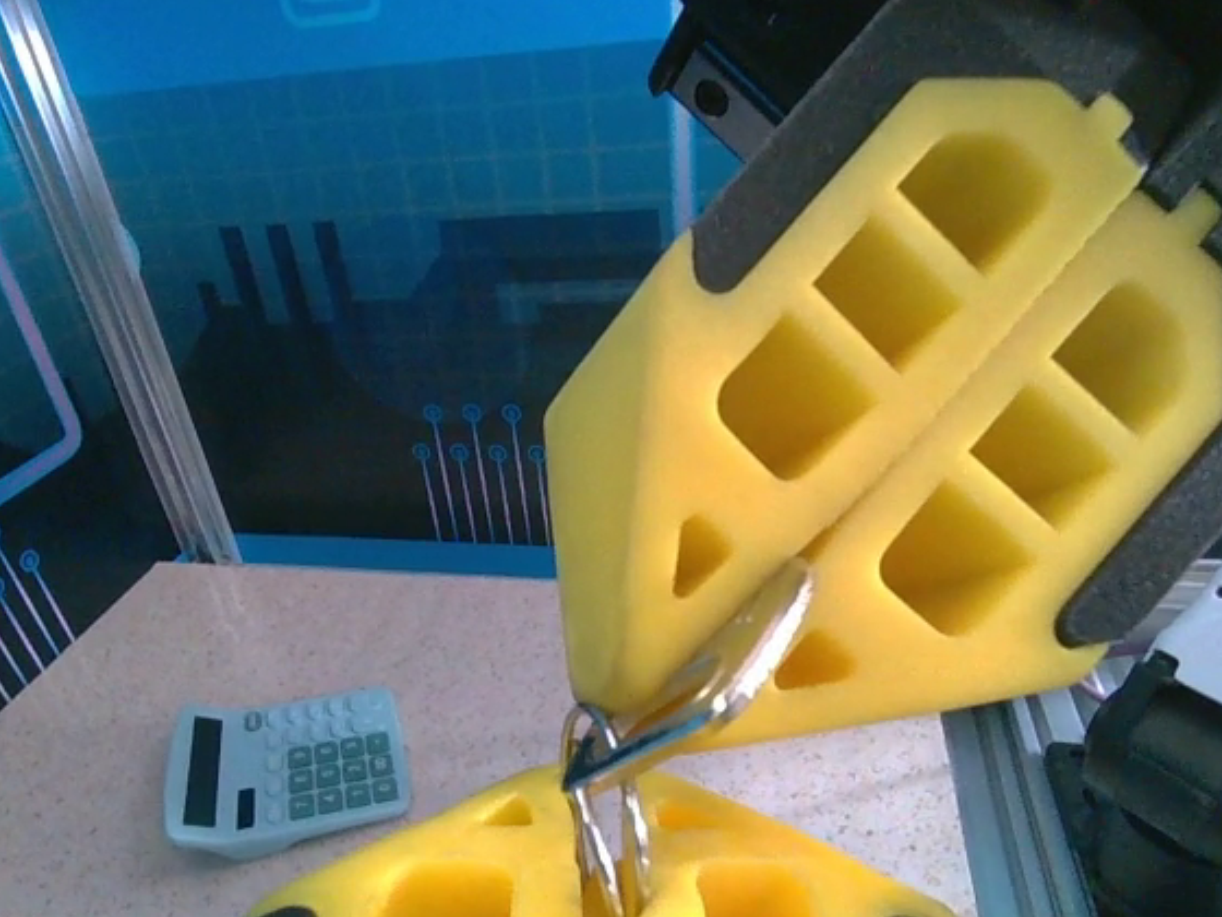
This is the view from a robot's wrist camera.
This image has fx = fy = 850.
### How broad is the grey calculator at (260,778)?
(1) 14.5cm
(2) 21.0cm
(1) 14.5cm

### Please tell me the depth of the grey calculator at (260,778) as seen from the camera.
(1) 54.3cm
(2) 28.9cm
(1) 54.3cm

